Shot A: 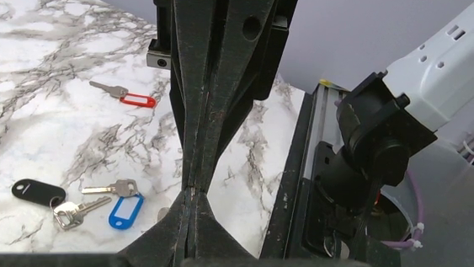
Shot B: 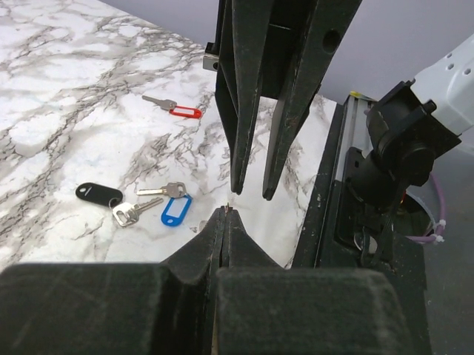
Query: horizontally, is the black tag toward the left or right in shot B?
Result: Left
